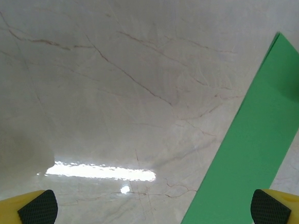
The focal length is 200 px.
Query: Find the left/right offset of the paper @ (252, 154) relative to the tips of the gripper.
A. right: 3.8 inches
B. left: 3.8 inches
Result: A
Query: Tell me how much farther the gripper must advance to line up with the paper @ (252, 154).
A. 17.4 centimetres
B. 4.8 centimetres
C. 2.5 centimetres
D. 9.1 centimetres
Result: D
